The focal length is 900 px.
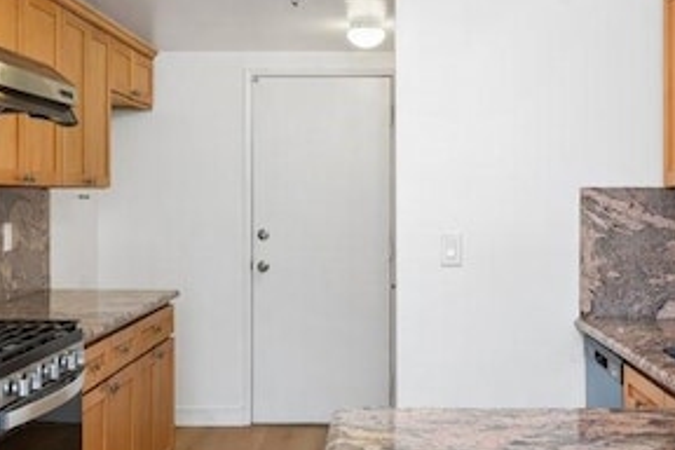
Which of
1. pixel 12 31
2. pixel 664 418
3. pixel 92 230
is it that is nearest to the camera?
pixel 664 418

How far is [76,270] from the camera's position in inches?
191

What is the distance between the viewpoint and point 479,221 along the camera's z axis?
322 centimetres

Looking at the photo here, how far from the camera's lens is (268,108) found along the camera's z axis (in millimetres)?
5160

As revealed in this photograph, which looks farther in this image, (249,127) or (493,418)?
(249,127)

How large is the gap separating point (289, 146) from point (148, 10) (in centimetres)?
137

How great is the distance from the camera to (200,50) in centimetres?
506

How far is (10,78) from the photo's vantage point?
8.22 ft

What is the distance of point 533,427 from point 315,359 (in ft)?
11.7

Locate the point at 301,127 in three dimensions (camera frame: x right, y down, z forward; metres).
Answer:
(-0.20, -0.56, 5.16)

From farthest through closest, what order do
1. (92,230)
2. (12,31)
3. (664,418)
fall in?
1. (92,230)
2. (12,31)
3. (664,418)

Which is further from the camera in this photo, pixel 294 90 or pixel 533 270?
pixel 294 90

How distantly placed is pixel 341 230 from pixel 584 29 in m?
2.30

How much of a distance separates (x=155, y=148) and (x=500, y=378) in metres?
2.68

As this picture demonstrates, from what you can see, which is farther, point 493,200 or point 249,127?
point 249,127

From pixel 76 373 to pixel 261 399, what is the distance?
2.42 m

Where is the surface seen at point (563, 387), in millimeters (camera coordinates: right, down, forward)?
(818, 587, 3215)

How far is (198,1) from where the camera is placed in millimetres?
3779

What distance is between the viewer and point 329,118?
516cm

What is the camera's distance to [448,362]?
10.6 ft

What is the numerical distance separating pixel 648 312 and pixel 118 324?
1.95 metres

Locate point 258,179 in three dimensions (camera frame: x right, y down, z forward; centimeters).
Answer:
(-44, -26, 517)

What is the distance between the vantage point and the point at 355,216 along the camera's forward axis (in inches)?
204
